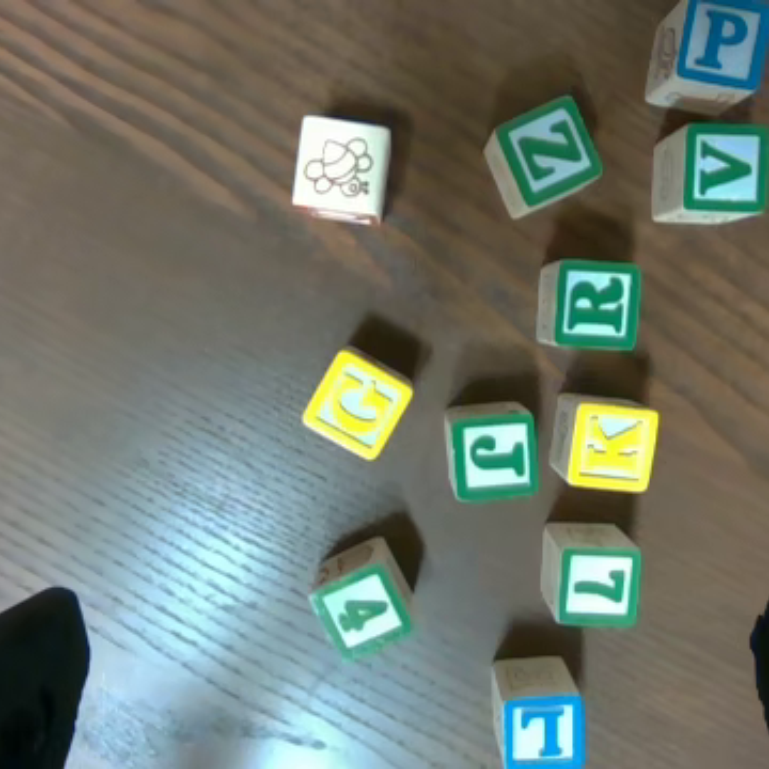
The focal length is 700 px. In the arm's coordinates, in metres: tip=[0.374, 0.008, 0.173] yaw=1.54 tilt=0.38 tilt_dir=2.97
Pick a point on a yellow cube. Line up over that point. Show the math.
Yellow cube: pixel (359, 402)
Where the gripper would land: (388, 446)
Offset right in the image ≈ -0.010 m
Offset up in the image ≈ 0.016 m
Image right, in the arm's axes = (cos(yaw), sin(yaw)) = (cos(1.54), sin(1.54)) = (0.031, 1.000)
Image up, in the arm's axes = (-sin(yaw), cos(yaw)) = (-1.000, 0.031)
Move = offset right × image right + offset up × image up = -0.010 × (0.031, 1.000) + 0.016 × (-1.000, 0.031) = (-0.016, -0.010) m
Goal = tip + move = (0.374, 0.008) + (-0.016, -0.010) = (0.358, -0.002) m
Distance to move = √((-0.016)² + (-0.010)²) = 0.019 m
Lined up before moving (within 0.02 m)? 0.019 < 0.02, so yes
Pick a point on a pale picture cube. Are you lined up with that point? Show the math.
Pale picture cube: pixel (347, 146)
Where the gripper would land: (388, 446)
Offset right in the image ≈ -0.015 m
Offset up in the image ≈ 0.103 m
Image right, in the arm's axes = (cos(yaw), sin(yaw)) = (cos(1.54), sin(1.54)) = (0.031, 1.000)
Image up, in the arm's axes = (-sin(yaw), cos(yaw)) = (-1.000, 0.031)
Move = offset right × image right + offset up × image up = -0.015 × (0.031, 1.000) + 0.103 × (-1.000, 0.031) = (-0.103, -0.012) m
Goal = tip + move = (0.374, 0.008) + (-0.103, -0.012) = (0.271, -0.004) m
Distance to move = √((-0.103)² + (-0.012)²) = 0.104 m
Lined up (within 0.02 m)? 0.104 ≥ 0.02, so no
